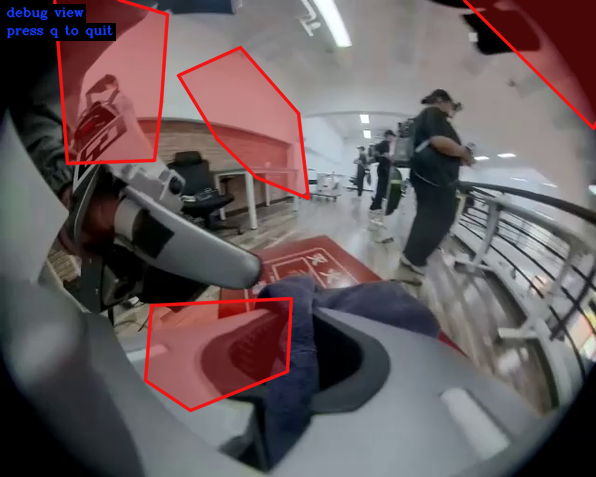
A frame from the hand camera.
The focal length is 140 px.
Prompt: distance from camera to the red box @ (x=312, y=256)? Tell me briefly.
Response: Around 0.214m.

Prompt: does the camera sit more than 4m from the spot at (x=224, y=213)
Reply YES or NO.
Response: NO

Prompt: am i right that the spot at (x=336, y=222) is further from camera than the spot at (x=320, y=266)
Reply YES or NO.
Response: YES

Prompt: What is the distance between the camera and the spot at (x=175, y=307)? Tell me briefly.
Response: It's 0.091m away.

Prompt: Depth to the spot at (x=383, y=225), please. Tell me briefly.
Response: Looks like 2.015m.

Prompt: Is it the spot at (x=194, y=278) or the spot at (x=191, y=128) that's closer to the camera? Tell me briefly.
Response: Looks like the spot at (x=194, y=278).

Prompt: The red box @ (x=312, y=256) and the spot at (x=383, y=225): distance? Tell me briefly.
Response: They're about 2.228m apart.

